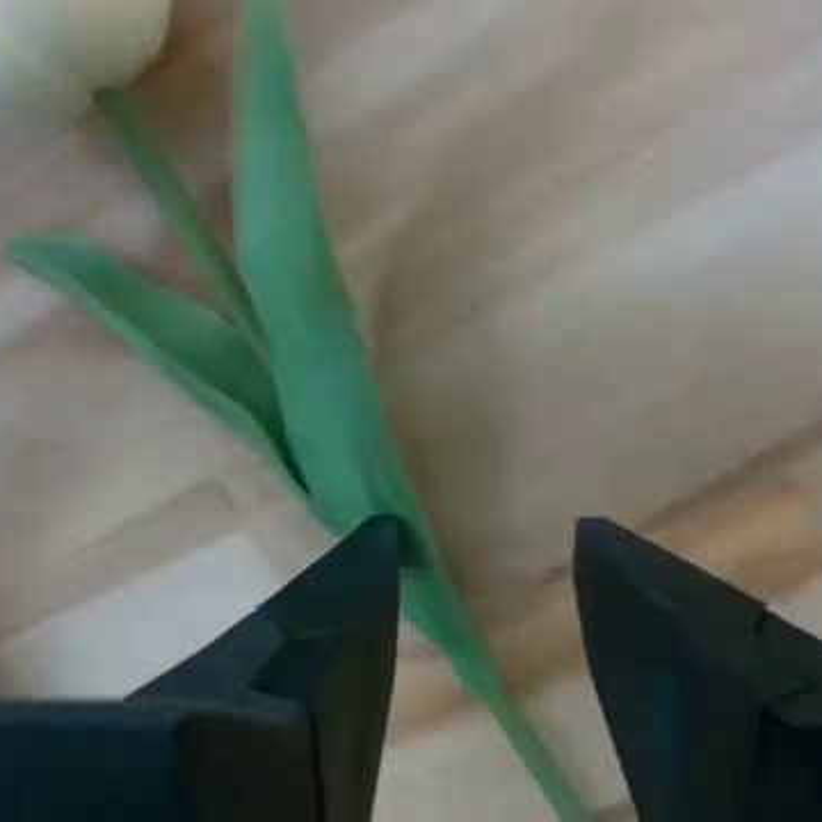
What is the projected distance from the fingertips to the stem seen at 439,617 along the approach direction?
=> 1.0 cm
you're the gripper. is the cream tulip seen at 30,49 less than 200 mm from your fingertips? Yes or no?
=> yes
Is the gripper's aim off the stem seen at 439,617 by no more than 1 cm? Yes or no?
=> no
